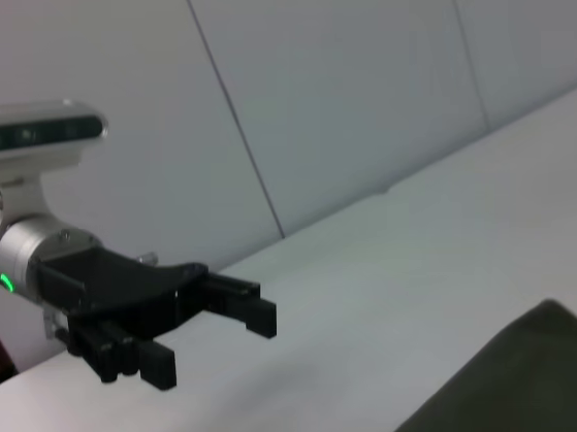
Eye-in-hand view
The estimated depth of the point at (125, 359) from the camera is 328 millimetres.
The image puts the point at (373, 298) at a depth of 623 millimetres.
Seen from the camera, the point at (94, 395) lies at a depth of 655 millimetres.
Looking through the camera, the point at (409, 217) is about 793 millimetres away.
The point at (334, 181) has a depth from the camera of 926 millimetres.
